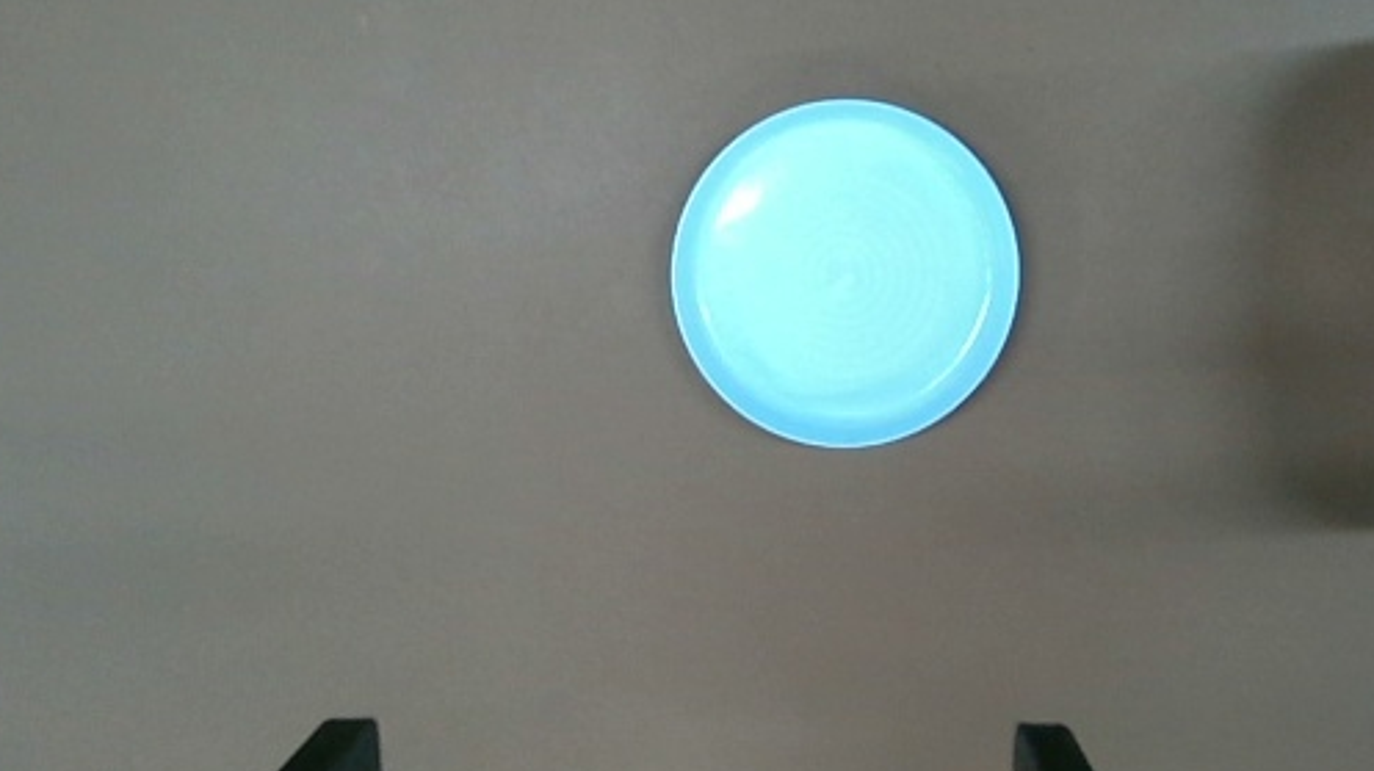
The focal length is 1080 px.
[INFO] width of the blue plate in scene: 18.6 cm
